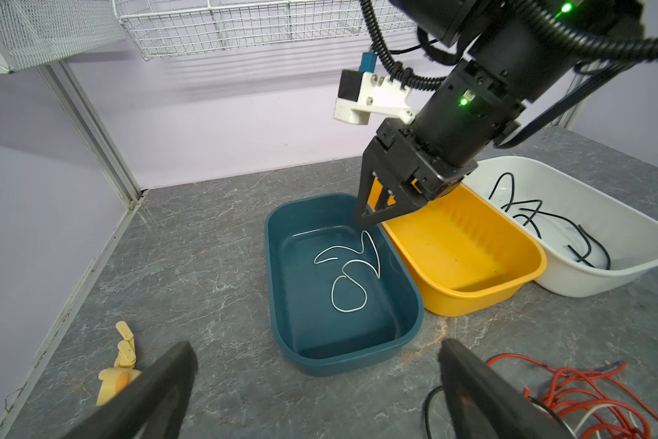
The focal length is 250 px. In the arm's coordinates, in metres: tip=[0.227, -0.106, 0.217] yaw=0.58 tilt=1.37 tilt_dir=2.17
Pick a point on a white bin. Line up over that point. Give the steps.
White bin: at (601, 281)
Going straight down, the gripper lands: below the image
Offset right in the image ≈ 0.330 m
Offset up in the image ≈ 0.134 m
Image right, in the arm's axes = (cos(yaw), sin(yaw)) = (cos(0.58), sin(0.58)) = (0.836, 0.548)
Image up, in the arm's axes = (-sin(yaw), cos(yaw)) = (-0.548, 0.836)
Move = offset right × image right + offset up × image up = 0.330 × (0.836, 0.548) + 0.134 × (-0.548, 0.836) = (0.202, 0.293) m
Target = tip + move = (0.227, -0.106) + (0.202, 0.293) = (0.429, 0.187) m
Length of the move = √(0.202² + 0.293²) = 0.356 m
Already lined up (within 0.02 m)? 0.356 ≥ 0.02, so no
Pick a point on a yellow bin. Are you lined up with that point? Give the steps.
Yellow bin: at (488, 296)
Going straight down, the gripper lands: below the image
Offset right in the image ≈ 0.195 m
Offset up in the image ≈ 0.123 m
Image right, in the arm's axes = (cos(yaw), sin(yaw)) = (cos(0.58), sin(0.58)) = (0.836, 0.548)
Image up, in the arm's axes = (-sin(yaw), cos(yaw)) = (-0.548, 0.836)
Move = offset right × image right + offset up × image up = 0.195 × (0.836, 0.548) + 0.123 × (-0.548, 0.836) = (0.096, 0.210) m
Target = tip + move = (0.227, -0.106) + (0.096, 0.210) = (0.323, 0.104) m
Length of the move = √(0.096² + 0.210²) = 0.231 m
Lined up (within 0.02 m)? 0.231 ≥ 0.02, so no
